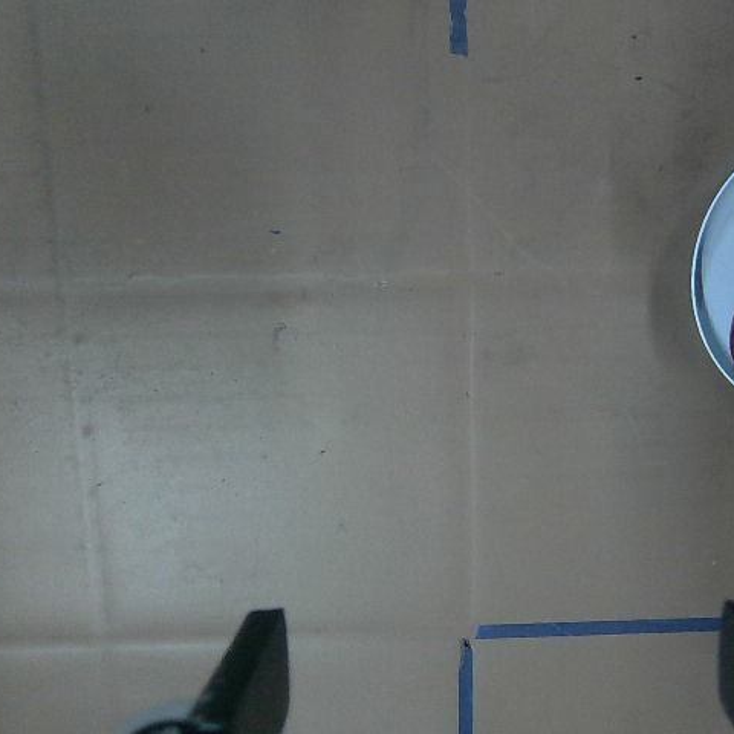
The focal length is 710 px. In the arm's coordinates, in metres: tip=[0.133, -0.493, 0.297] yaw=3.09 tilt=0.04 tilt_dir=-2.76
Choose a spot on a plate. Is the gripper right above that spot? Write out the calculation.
Plate: pixel (727, 260)
Where the gripper would land: (453, 419)
Error right in the picture ≈ 0.171 m
Error up in the picture ≈ 0.096 m
Picture right, in the arm's axes = (cos(yaw), sin(yaw)) = (cos(3.09), sin(3.09)) = (-0.999, 0.052)
Picture up, in the arm's axes = (-sin(yaw), cos(yaw)) = (-0.052, -0.999)
Move = error right * picture right + error up * picture up = 0.171 * (-0.999, 0.052) + 0.096 * (-0.052, -0.999) = (-0.176, -0.087) m
New position = tip + move = (0.133, -0.493) + (-0.176, -0.087) = (-0.043, -0.580) m
Length of the move = sqrt((-0.176)^2 + (-0.087)^2) = 0.196 m
Lined up (within 0.02 m)? 0.196 >= 0.02, so no
